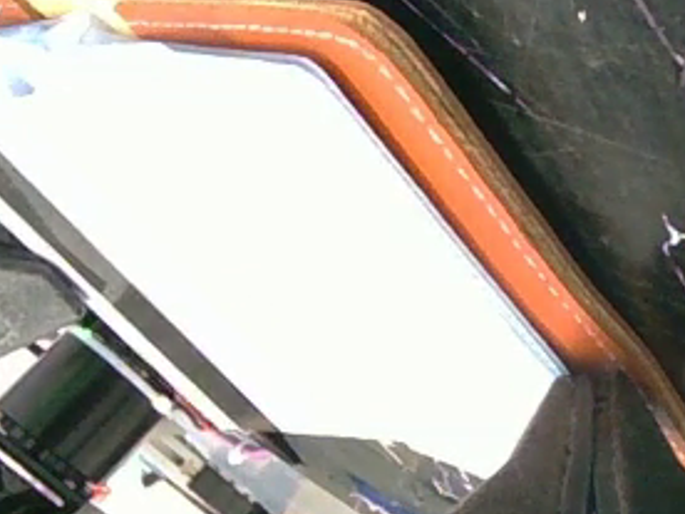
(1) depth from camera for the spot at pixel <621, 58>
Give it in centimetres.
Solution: 9 cm.
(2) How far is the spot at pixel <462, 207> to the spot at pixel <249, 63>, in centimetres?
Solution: 3 cm.
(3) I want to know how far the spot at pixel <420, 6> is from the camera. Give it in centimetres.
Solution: 11 cm.
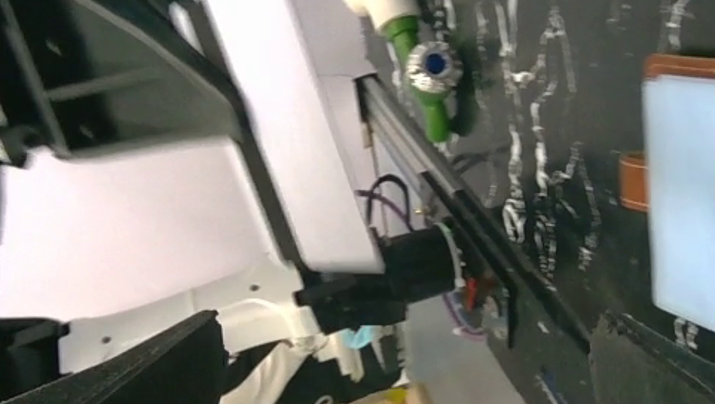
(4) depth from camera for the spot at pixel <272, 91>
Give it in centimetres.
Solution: 19 cm.
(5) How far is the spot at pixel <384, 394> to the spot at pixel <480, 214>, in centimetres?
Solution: 59 cm.
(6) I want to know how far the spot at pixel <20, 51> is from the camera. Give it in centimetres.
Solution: 23 cm.
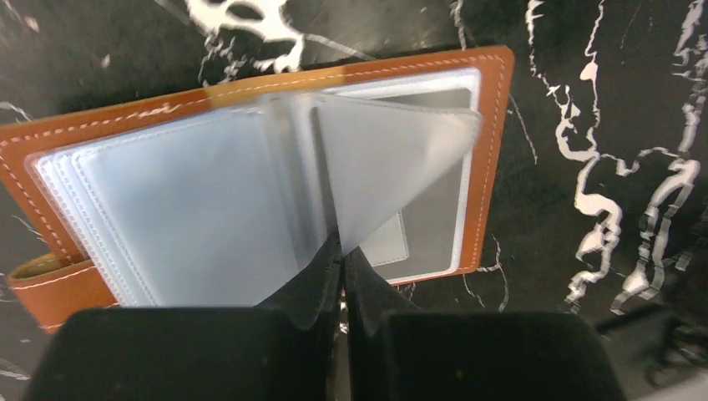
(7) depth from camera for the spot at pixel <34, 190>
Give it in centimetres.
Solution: 11 cm.
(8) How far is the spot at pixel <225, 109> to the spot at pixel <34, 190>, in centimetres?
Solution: 6 cm.
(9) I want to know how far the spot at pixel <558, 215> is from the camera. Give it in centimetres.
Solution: 18 cm.
